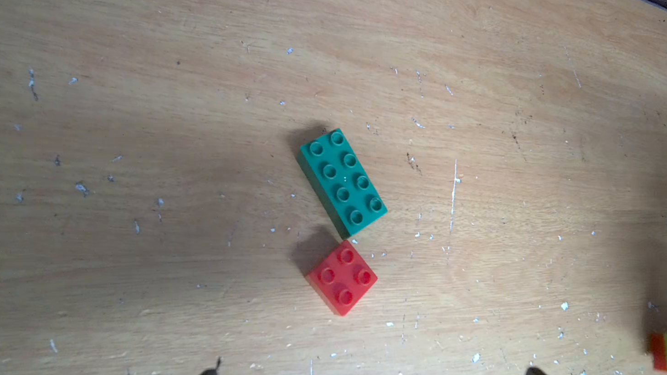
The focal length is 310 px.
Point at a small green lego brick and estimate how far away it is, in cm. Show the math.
Location: (328, 161)
Edge pixels: (316, 140), (366, 226)
Apparent size = √((366 − 316)² + (226 − 140)²) = 99 px
True size ≈ 6.4 cm
Depth = focal length × true size / apparent size = 310 × 6.4 / 99 = 20.0 cm
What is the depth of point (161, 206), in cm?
18.0
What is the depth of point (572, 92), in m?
0.35
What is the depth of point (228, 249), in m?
0.19
